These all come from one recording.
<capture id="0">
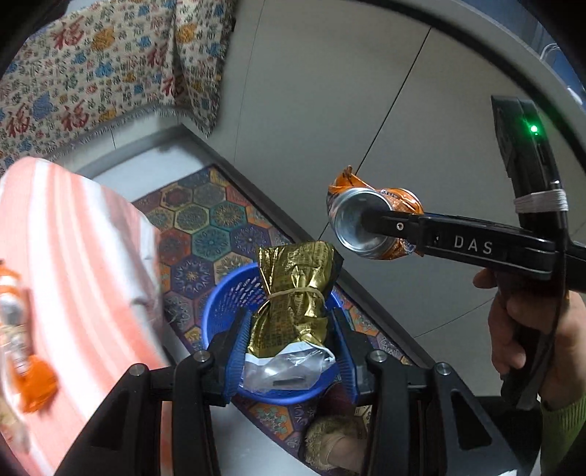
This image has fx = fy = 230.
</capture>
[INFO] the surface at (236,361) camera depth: 88 mm.
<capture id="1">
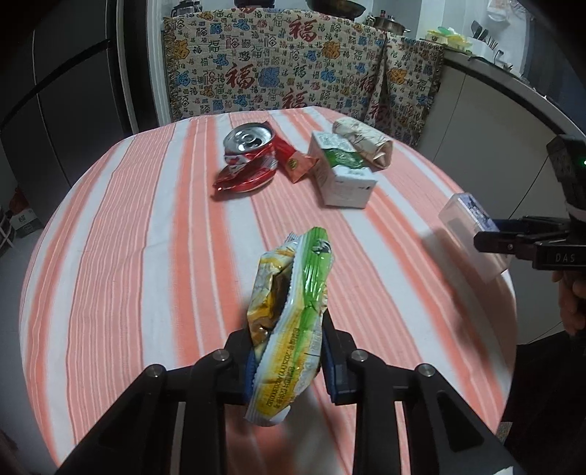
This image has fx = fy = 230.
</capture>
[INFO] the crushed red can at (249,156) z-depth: 206 mm.
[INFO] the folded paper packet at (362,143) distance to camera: 260 mm.
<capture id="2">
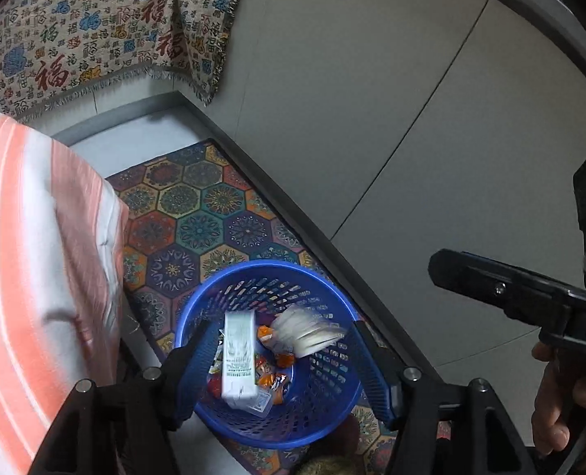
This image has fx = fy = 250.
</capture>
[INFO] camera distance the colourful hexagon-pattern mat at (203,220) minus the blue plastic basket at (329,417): 386 mm.
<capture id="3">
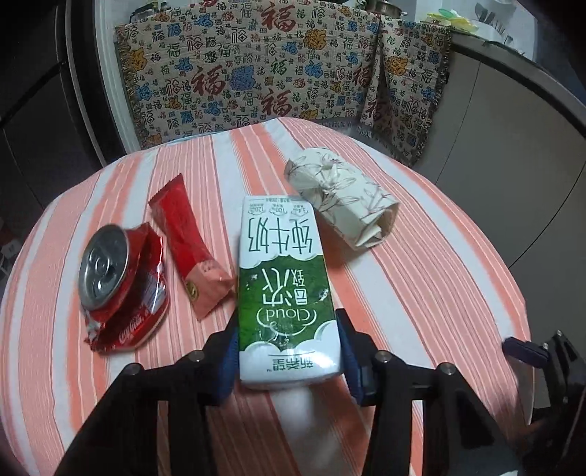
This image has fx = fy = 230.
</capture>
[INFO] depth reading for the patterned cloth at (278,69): 617 mm.
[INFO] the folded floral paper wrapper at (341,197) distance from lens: 134 mm.
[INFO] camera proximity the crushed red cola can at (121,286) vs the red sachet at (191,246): The crushed red cola can.
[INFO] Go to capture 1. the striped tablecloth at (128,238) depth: 188 mm.
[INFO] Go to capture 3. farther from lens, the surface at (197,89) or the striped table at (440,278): The surface at (197,89).
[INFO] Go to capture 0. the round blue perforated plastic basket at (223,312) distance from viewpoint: 429 mm.
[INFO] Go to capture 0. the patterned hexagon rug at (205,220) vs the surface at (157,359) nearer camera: The surface at (157,359).
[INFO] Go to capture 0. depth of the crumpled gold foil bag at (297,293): 121 mm.
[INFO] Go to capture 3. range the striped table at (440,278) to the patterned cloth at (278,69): 844 mm.
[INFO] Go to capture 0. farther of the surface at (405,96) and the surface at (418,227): The surface at (405,96).
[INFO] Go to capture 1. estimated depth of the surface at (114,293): 151 mm.
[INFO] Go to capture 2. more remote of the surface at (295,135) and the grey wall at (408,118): The surface at (295,135).
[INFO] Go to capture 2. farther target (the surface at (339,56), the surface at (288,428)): The surface at (339,56).
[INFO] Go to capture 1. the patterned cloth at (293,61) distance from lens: 695 mm.
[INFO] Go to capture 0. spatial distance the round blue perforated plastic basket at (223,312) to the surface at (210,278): 244 mm.
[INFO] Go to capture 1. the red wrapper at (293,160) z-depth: 248 mm.
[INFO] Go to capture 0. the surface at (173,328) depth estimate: 536 mm.
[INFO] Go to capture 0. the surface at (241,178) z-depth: 803 mm.
